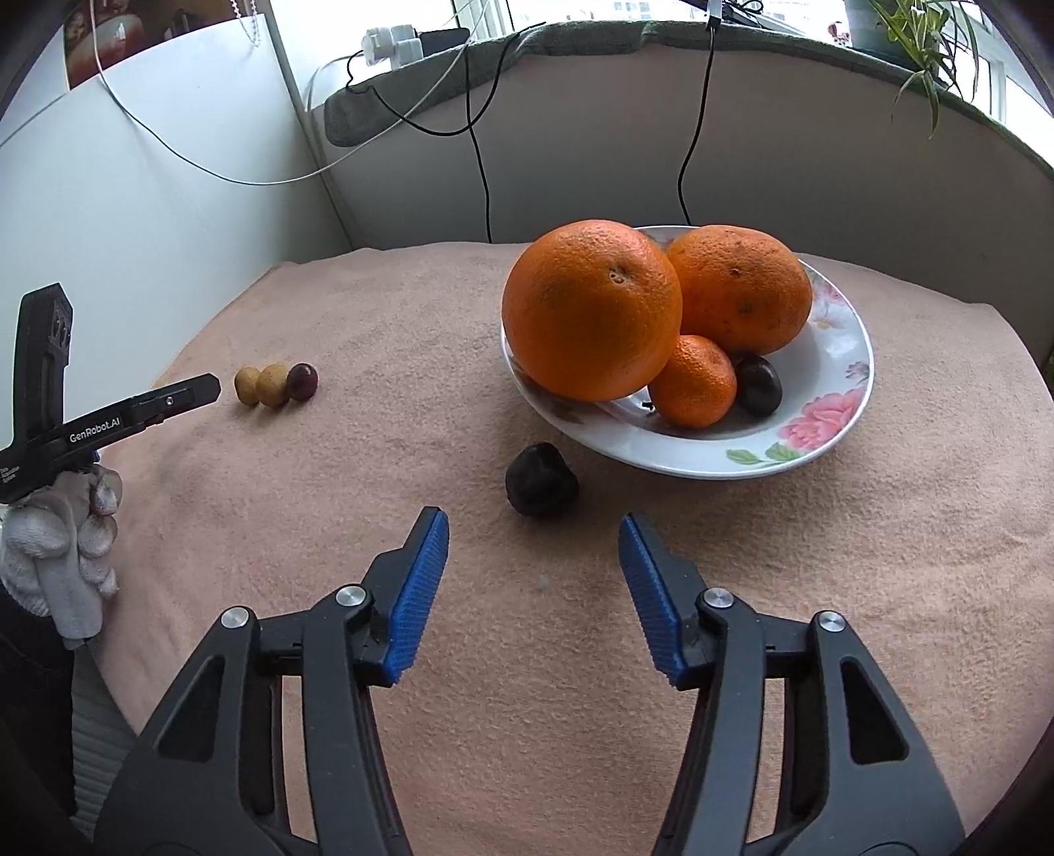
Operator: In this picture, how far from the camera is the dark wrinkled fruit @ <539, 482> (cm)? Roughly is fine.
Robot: About 14cm.
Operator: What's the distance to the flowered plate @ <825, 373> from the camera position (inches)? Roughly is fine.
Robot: About 6in.
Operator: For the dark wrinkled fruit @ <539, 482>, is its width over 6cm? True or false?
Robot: False.
